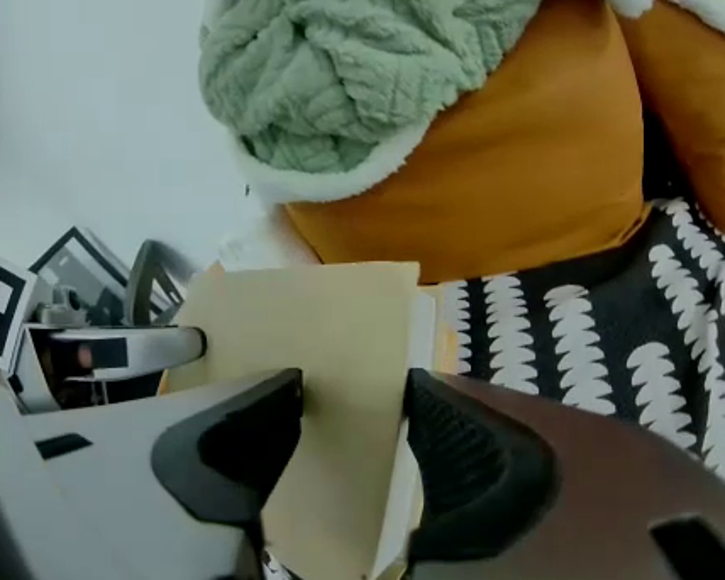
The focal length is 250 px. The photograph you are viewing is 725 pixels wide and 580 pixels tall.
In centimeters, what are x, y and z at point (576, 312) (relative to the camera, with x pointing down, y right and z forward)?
(3.2, 22.6, 22.9)

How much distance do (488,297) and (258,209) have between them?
389mm

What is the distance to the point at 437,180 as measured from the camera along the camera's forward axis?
0.746ft

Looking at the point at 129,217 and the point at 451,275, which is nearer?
the point at 451,275

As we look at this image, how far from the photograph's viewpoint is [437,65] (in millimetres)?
133

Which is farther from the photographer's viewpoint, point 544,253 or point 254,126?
point 544,253

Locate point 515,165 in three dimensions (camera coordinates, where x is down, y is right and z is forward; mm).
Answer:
(-107, 140, 192)

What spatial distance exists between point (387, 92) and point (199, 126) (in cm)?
58.5

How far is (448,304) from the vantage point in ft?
1.085

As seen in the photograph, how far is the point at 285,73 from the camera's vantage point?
0.553 ft

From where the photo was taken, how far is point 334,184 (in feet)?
0.755

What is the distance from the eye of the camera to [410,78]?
140 mm

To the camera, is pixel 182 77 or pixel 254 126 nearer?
pixel 254 126

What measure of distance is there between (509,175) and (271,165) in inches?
9.66

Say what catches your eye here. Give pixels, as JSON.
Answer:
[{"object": "book", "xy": [332, 435]}]

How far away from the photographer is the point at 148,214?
2.547 feet

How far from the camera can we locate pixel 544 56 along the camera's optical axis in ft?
0.409

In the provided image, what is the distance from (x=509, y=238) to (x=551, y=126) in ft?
0.395
